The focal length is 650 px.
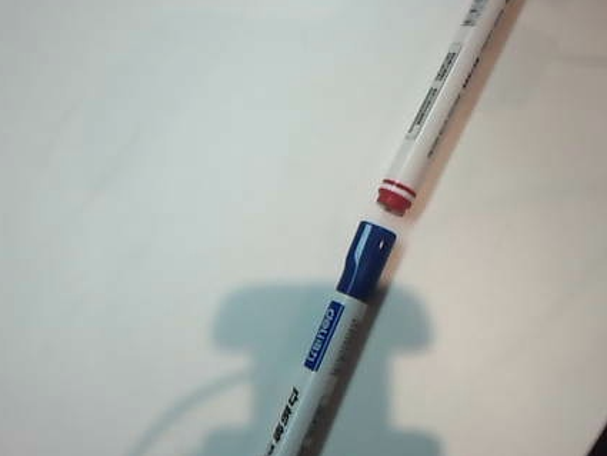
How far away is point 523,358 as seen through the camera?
24.7cm

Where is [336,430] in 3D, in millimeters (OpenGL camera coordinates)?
(13, -81, -256)

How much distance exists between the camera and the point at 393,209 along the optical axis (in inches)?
10.17

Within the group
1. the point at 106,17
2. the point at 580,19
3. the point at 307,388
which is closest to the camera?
the point at 307,388

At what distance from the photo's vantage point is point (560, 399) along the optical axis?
9.52 inches

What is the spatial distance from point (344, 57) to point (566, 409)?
0.560 feet

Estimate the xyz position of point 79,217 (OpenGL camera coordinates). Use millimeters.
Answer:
(-98, 4, -293)

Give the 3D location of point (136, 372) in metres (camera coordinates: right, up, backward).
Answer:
(-0.070, -0.060, -0.275)

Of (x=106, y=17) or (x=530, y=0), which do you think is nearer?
(x=530, y=0)

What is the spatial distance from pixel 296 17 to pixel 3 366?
0.648 ft

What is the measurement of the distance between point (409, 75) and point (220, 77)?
0.083 m

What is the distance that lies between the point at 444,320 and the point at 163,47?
0.571 ft

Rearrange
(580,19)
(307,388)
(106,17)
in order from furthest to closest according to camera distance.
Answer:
(106,17)
(580,19)
(307,388)

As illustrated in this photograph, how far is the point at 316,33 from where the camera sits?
0.289 m

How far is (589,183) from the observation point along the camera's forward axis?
0.255 m

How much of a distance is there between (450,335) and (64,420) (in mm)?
164

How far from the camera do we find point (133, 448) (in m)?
0.270

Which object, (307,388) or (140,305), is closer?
(307,388)

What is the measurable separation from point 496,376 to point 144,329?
0.146 metres

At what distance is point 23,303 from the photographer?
0.290 meters

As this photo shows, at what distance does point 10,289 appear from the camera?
11.53 inches

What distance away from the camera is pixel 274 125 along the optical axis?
28.4cm

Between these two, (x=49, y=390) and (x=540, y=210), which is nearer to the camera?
(x=540, y=210)
